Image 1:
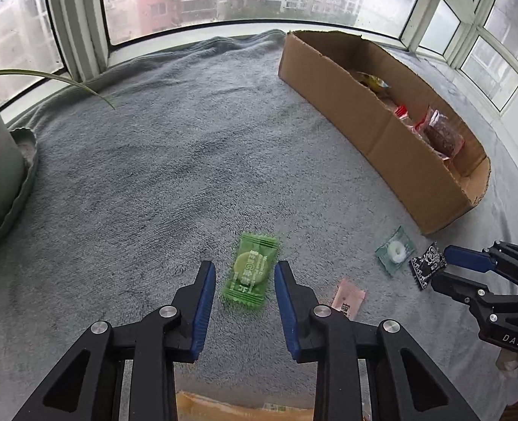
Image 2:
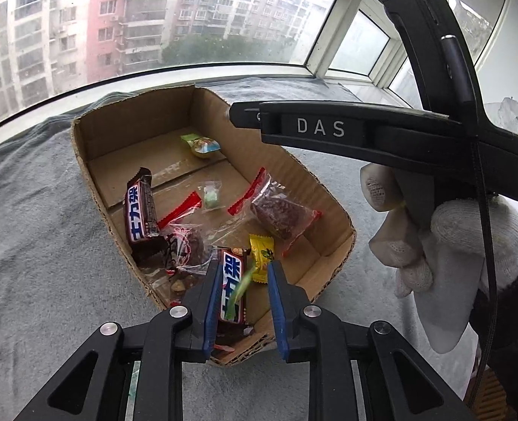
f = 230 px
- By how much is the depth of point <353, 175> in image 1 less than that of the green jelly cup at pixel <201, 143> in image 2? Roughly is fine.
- 49 mm
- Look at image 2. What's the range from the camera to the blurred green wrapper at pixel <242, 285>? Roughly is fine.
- 170 mm
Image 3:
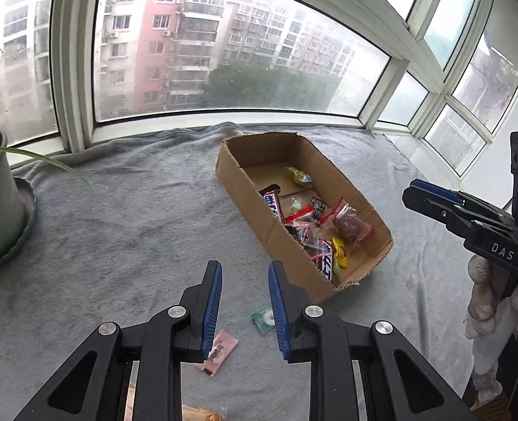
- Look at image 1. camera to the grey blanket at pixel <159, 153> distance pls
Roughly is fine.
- 174 mm
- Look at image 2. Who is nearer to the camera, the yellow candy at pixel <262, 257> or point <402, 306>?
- the yellow candy at pixel <262, 257>
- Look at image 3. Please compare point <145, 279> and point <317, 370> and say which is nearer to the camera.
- point <317, 370>
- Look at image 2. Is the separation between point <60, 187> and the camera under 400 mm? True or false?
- true
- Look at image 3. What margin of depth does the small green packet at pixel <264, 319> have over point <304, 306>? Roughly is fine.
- 156 mm
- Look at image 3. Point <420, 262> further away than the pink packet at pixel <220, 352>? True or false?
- true
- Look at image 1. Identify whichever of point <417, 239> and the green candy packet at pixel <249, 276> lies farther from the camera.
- point <417, 239>
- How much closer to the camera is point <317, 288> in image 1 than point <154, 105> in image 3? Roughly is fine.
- 221 mm
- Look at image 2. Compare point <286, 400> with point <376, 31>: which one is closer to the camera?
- point <286, 400>
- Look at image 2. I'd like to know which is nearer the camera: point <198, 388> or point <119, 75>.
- point <198, 388>
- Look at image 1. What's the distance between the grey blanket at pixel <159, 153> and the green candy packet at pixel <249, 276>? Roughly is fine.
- 120 mm
